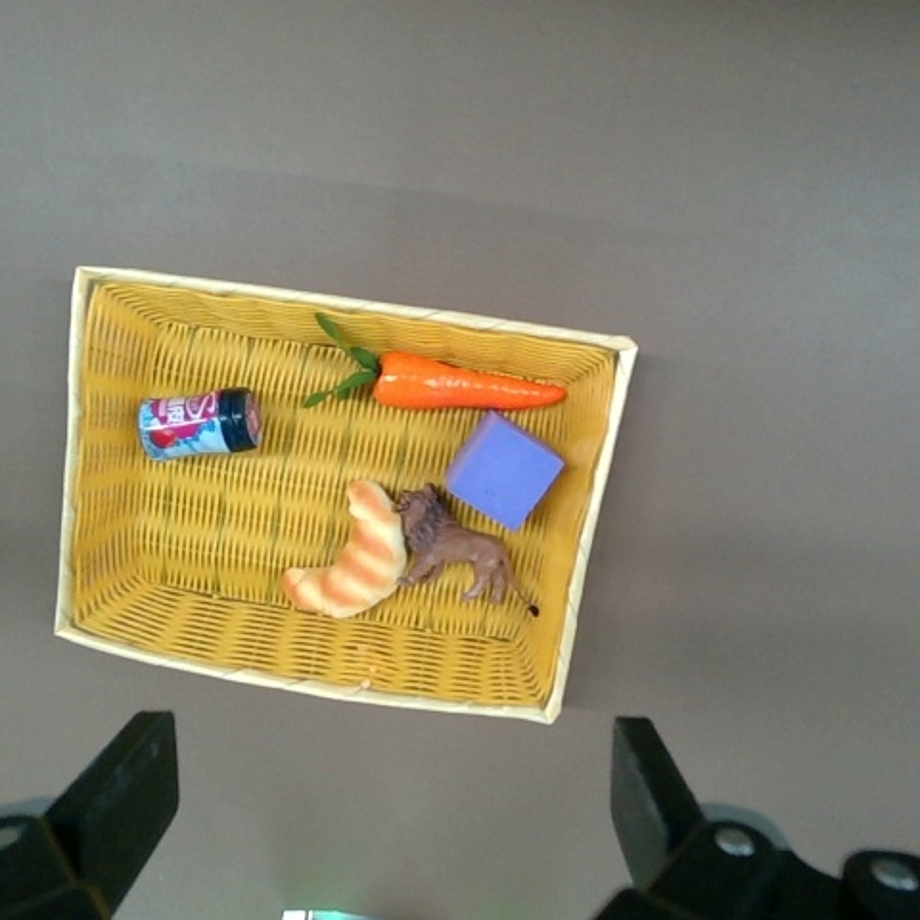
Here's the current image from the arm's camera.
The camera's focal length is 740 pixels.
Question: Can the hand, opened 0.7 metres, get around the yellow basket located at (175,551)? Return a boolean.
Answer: True

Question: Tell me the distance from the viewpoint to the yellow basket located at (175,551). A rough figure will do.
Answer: The yellow basket located at (175,551) sits about 61 centimetres away.

